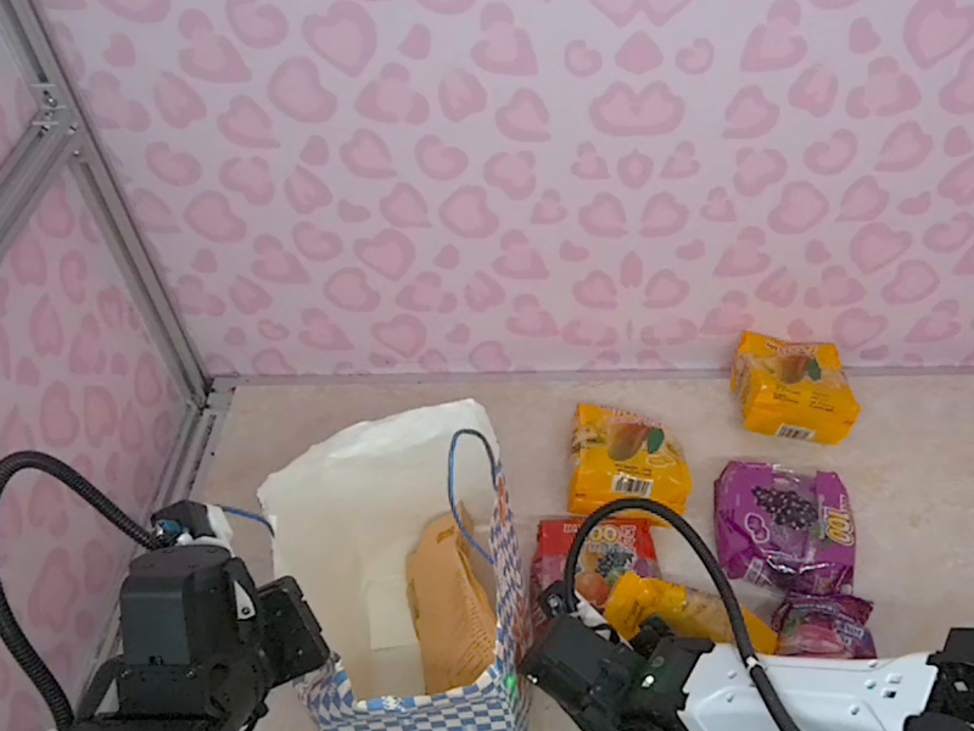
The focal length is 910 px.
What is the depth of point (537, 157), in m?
1.019
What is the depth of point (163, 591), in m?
0.507
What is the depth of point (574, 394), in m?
1.214
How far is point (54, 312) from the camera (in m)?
0.961
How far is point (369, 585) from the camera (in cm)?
101.6
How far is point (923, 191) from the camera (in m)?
1.062
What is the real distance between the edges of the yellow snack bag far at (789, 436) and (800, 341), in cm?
14.7
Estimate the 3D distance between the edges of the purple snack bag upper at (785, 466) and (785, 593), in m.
0.153
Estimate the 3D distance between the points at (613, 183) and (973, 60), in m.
0.395
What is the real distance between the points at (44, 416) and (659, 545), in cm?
67.4
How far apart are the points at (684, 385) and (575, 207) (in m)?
0.292
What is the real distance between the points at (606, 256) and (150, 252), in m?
0.547
